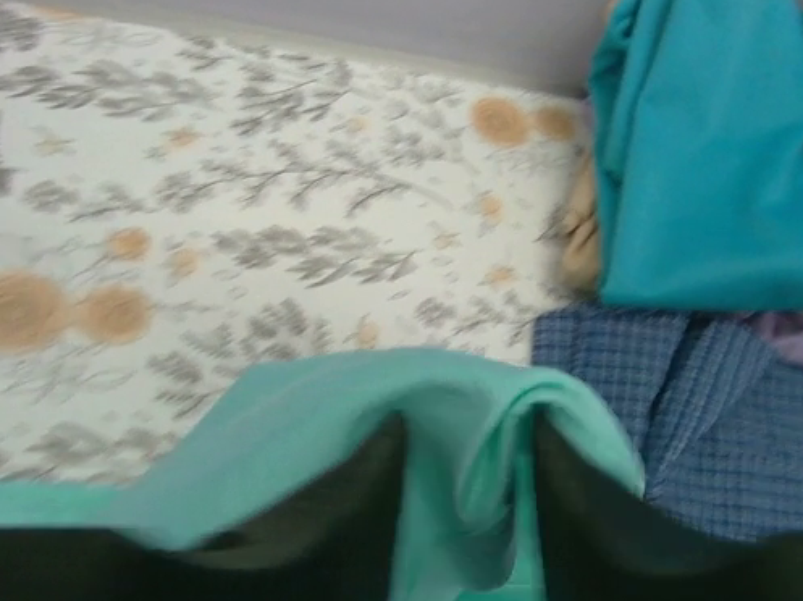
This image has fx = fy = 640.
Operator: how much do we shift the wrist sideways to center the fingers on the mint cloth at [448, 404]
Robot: Left: 4 millimetres
